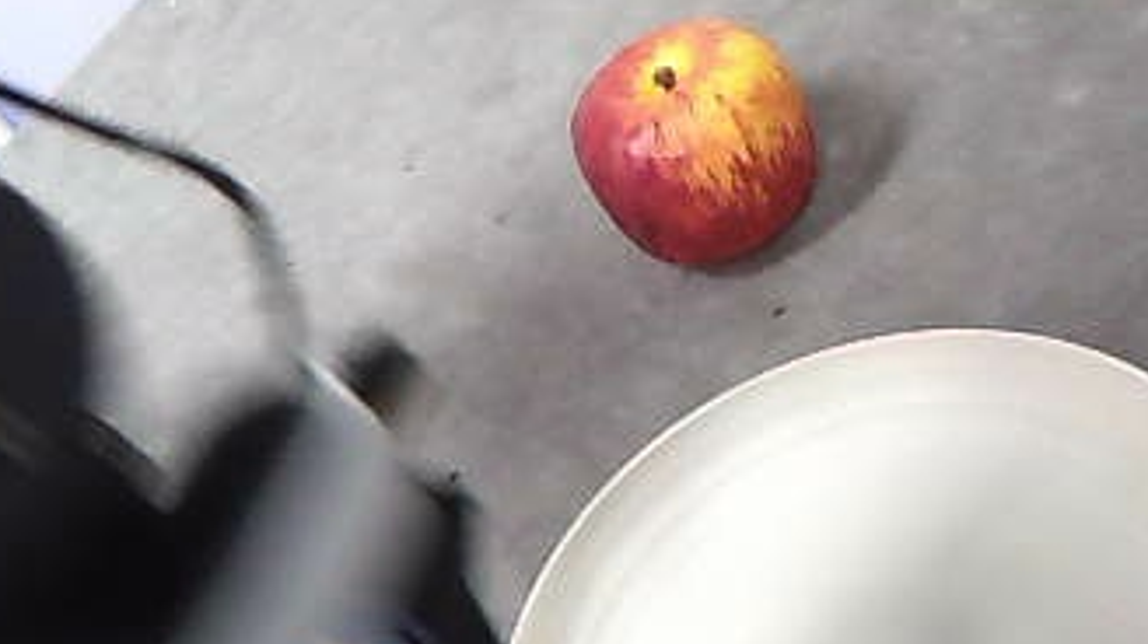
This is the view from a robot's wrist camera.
- The plate seen at <967, 558> won't move. To reach it, does the apple go up or down in the image? Answer in JSON.
- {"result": "down"}
- To get to the apple in this view, which way must the plate seen at <967, 558> slide, left or right? Answer in JSON.
- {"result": "left"}
- Is the apple less than 6.2 in wide from edge to edge? Answer in JSON.
- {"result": true}
